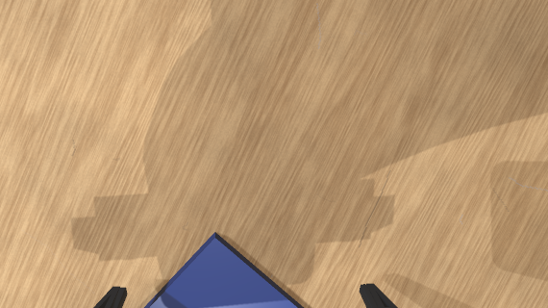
Q: How long is a straight line from the fingertips to pixel [546, 54]?
A. 2 cm B. 5 cm C. 17 cm D. 9 cm
A: C
